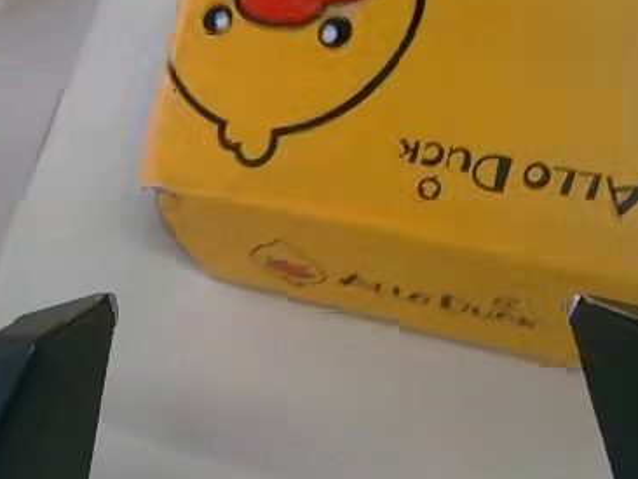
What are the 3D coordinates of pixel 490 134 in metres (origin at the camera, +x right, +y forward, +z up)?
(0.043, 0.177, 0.026)

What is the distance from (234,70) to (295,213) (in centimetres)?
4.6

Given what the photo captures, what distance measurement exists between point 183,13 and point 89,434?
152mm

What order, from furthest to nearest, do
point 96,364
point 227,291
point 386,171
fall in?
point 227,291, point 386,171, point 96,364

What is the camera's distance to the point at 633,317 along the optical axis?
8.9cm

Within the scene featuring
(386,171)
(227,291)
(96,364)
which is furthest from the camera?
(227,291)

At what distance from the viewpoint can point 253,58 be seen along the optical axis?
19.8 centimetres

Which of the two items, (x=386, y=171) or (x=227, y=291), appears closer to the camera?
(x=386, y=171)

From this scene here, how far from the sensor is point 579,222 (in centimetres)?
16.7

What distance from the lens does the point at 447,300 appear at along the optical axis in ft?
0.71

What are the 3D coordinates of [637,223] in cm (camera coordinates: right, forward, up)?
(7.4, 16.4, 0.3)

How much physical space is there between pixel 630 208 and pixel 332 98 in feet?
0.26

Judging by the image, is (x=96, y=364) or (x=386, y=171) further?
(x=386, y=171)

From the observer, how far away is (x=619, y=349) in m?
0.09

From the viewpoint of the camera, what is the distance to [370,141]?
18.5 centimetres

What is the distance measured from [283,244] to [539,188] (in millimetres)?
79

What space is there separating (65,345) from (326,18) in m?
0.14

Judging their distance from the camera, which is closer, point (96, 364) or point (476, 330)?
point (96, 364)

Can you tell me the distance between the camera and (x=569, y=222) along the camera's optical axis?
16.7cm

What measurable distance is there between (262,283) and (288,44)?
0.318 feet

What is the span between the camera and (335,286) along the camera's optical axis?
0.783 feet

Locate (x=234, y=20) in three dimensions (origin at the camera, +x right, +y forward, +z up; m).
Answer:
(-0.024, 0.201, 0.063)

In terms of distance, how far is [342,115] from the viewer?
18.9 centimetres
